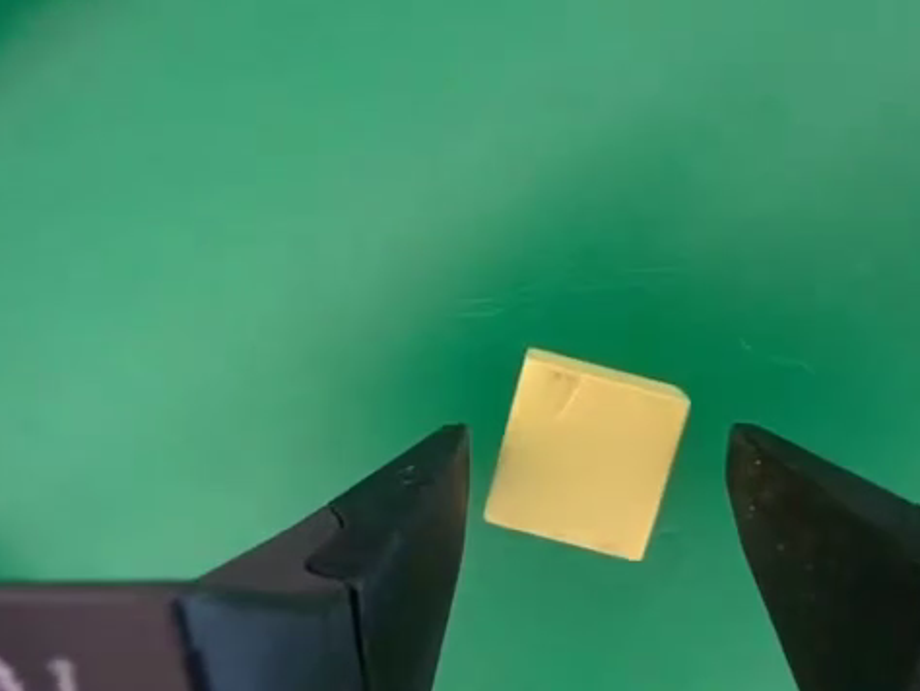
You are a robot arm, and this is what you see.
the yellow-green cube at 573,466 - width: 3.0cm
